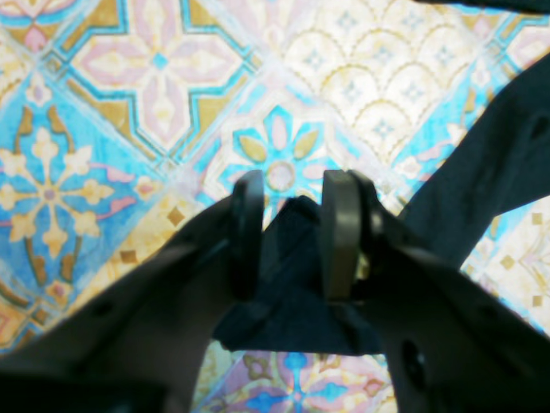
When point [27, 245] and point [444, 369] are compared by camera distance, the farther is point [27, 245].
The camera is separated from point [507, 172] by 17.5 cm.
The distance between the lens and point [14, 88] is 17.2 cm.
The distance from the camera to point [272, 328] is 17.8 cm.
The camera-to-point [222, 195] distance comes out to 17.6 cm.
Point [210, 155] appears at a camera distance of 17.5 cm.
